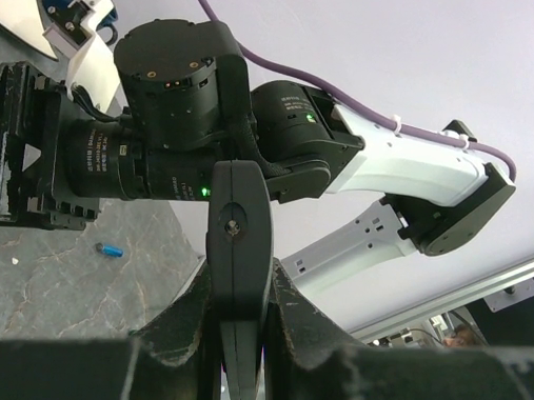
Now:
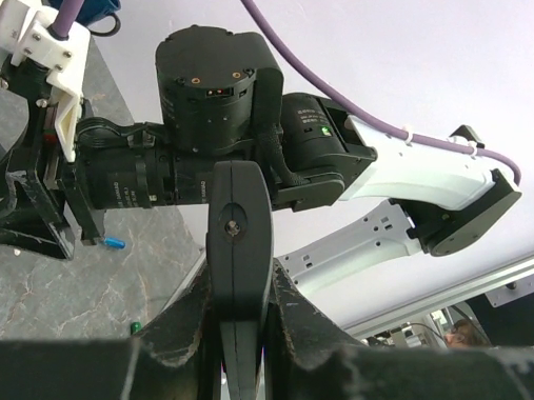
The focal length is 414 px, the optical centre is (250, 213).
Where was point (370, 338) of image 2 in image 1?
[369, 343]
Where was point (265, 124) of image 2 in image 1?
moved
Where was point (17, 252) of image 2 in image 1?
[15, 261]
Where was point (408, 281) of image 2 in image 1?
[406, 287]
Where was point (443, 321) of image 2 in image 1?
[444, 327]
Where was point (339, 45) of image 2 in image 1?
[334, 53]
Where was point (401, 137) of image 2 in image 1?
moved
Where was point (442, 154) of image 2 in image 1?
moved
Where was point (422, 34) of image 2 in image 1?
[416, 41]
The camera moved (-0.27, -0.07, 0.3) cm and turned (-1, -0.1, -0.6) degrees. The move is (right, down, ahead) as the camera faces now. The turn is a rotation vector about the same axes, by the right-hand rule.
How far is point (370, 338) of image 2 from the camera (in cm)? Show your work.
Same point in image 1: (369, 343)
Lens distortion: small
With the camera's turn undone = (369, 343) rotated by (1, 0.1, 0.6) degrees = (368, 336)
Parallax in x = 368 - 370 = -2 px, too small to triangulate
Estimated depth ≈ 88.5 cm
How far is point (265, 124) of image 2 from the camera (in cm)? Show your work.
Same point in image 1: it moved, so can't triangulate
Estimated depth ≈ 26.1 cm
